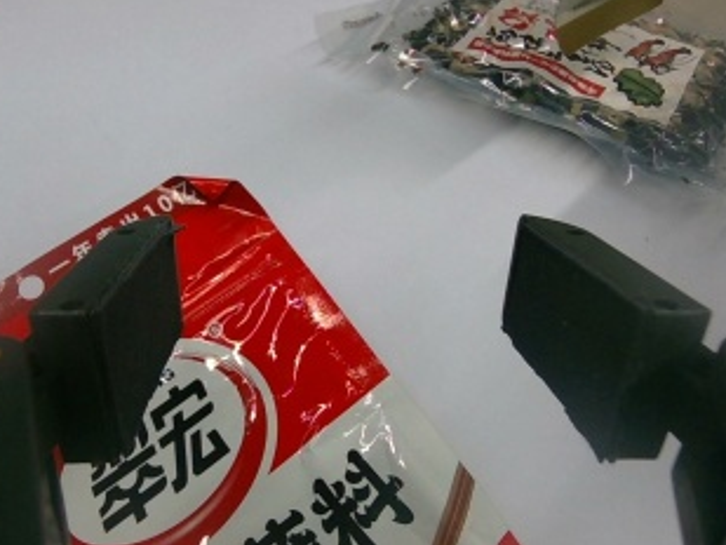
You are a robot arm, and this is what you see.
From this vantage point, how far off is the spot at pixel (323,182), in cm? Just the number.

24.6

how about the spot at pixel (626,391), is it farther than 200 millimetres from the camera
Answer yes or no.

No.

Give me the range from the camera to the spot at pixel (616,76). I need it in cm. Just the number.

29.3

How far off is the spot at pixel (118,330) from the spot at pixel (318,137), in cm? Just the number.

20.5

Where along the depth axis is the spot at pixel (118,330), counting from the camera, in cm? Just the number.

7.7

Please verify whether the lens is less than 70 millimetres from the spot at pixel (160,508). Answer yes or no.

No.

